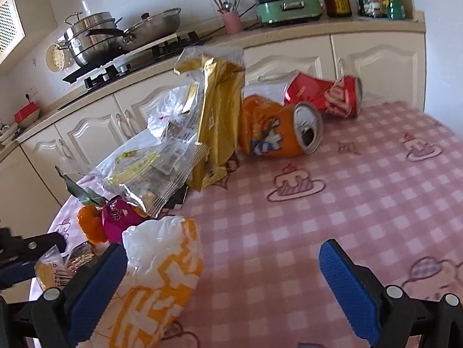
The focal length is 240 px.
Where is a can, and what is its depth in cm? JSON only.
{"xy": [274, 129], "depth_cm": 23.0}
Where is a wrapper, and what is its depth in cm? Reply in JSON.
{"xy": [164, 252], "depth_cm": 13.4}
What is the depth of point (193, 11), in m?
1.062
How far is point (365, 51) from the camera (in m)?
0.632
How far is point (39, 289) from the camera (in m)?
0.193
